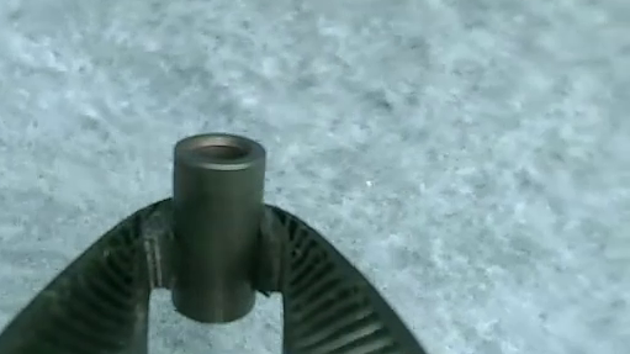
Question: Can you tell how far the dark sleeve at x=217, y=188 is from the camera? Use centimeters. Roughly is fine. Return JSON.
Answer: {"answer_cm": 10}

